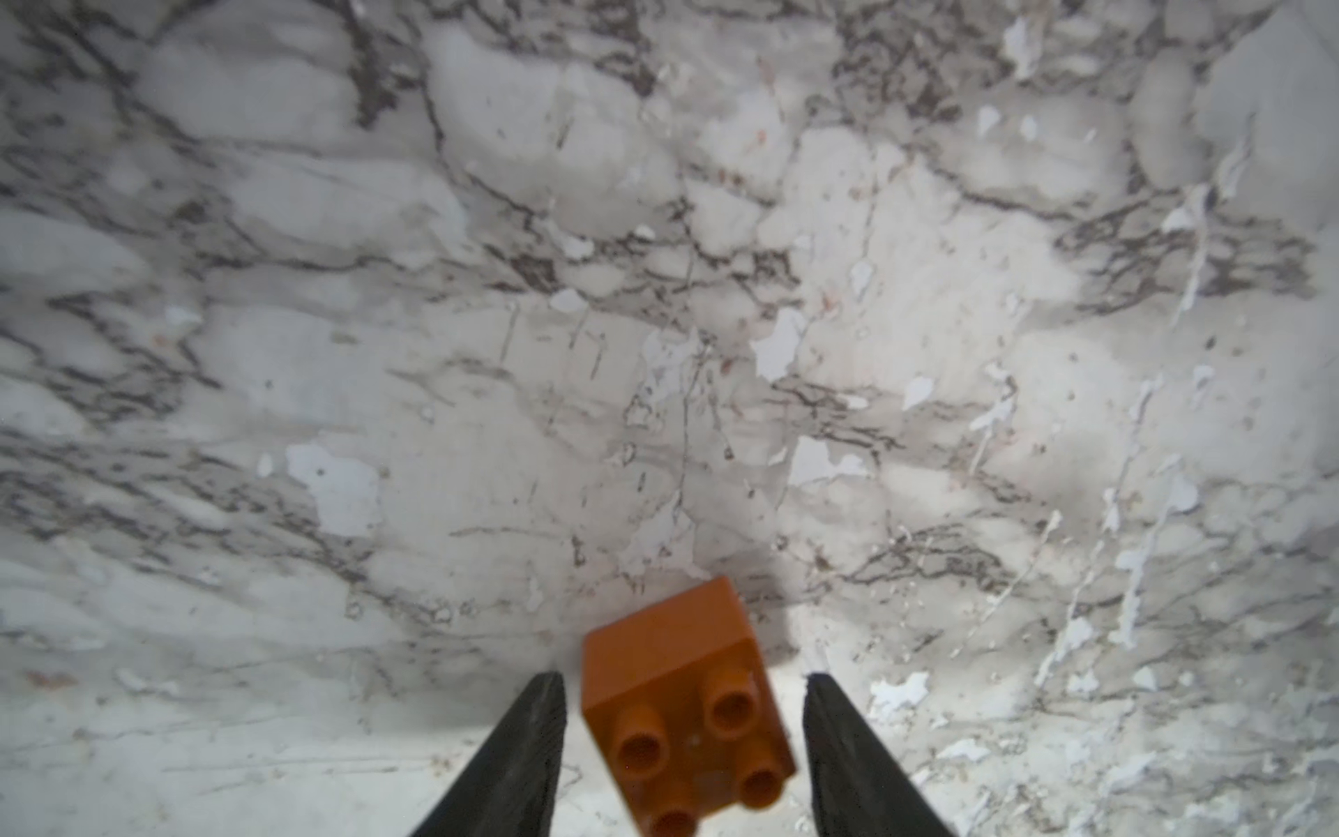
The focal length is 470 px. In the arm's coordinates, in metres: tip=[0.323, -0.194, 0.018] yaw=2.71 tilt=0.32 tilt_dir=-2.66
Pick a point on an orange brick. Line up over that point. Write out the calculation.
Orange brick: pixel (685, 716)
Going straight down, the gripper lands at: (676, 692)
Error right in the image ≈ -0.001 m
Error up in the image ≈ 0.007 m, after correcting for the viewing angle (in raw pixels, the point is below the landing spot)
Image right, in the arm's axes = (cos(yaw), sin(yaw)) = (cos(2.71), sin(2.71)) = (-0.908, 0.418)
Image up, in the arm's axes = (-sin(yaw), cos(yaw)) = (-0.418, -0.908)
Move = error right · image right + error up · image up = -0.001 · (-0.908, 0.418) + 0.007 · (-0.418, -0.908) = (-0.002, -0.007) m
Goal = tip + move = (0.323, -0.194) + (-0.002, -0.007) = (0.321, -0.201) m
Distance to move = √((-0.002)² + (-0.007)²) = 0.007 m
Lined up before moving (within 0.02 m)? 0.007 < 0.02, so yes
